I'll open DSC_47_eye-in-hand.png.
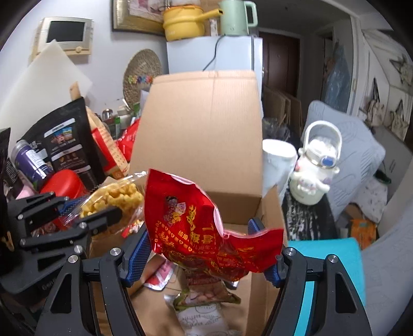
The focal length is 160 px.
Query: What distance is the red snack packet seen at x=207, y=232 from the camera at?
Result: 8.2 cm
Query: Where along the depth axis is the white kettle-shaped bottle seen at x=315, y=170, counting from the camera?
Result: 26.7 cm
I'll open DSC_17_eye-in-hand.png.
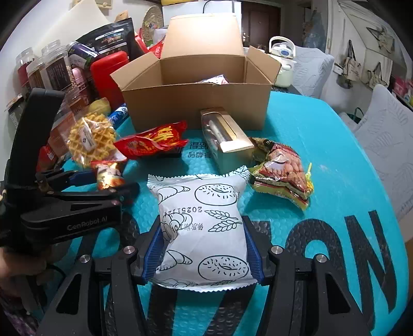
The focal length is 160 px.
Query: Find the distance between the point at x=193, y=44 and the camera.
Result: 33.2 cm
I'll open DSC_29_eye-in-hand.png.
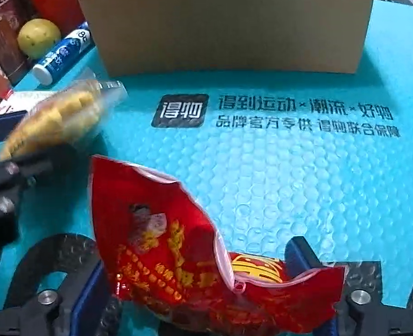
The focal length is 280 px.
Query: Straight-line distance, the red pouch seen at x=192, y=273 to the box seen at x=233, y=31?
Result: 17.6 cm
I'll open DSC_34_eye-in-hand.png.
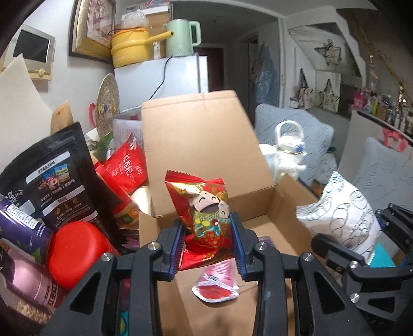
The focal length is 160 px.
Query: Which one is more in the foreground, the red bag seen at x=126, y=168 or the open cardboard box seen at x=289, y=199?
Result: the open cardboard box
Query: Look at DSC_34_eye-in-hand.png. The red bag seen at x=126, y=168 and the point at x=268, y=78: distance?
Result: 203.4 cm
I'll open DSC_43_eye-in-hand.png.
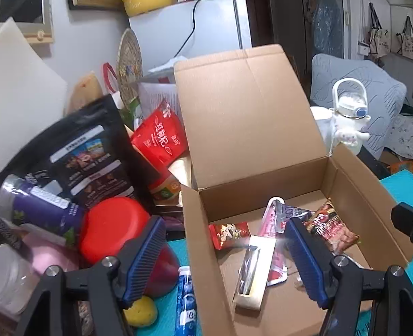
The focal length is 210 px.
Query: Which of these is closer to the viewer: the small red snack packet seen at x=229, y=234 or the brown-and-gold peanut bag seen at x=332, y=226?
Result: the brown-and-gold peanut bag
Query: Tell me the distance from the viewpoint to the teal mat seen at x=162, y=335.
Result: 23.1 cm
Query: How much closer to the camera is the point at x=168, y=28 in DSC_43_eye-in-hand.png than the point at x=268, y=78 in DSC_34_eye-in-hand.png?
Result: 90.6 cm
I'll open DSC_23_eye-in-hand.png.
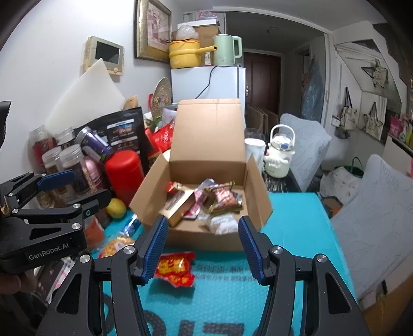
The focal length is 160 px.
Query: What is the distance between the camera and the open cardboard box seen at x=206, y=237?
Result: 27.8 cm
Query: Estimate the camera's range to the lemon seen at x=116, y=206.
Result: 38.0 cm
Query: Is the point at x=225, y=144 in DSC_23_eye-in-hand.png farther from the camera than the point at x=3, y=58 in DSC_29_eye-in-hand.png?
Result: yes
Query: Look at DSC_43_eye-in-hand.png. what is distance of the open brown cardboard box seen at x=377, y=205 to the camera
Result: 21.5 cm
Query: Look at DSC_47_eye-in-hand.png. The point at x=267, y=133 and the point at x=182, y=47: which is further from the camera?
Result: the point at x=182, y=47
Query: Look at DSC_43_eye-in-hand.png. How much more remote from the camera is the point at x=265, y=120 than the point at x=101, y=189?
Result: 5.7 cm
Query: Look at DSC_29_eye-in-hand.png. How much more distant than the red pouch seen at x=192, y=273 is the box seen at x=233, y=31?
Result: 10.6 cm
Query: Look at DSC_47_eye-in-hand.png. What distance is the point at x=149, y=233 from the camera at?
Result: 9.4 cm
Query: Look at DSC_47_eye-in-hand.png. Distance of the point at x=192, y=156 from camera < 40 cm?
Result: yes
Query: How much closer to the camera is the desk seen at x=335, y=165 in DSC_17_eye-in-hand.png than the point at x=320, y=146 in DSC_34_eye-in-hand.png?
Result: 25.5 cm
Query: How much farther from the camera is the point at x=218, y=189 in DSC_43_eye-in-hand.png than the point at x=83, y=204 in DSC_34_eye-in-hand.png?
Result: 13.8 cm
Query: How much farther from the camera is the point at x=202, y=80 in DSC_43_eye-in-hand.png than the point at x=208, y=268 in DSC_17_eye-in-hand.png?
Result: 28.3 cm
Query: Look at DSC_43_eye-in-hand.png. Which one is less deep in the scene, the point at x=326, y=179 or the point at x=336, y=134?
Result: the point at x=326, y=179
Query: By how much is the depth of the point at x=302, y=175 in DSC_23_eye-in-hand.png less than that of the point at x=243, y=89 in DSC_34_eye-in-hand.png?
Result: 213.2 cm
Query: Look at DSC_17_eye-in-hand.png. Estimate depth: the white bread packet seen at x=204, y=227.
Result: 8.3 cm
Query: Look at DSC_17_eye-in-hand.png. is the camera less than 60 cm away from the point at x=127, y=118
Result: yes
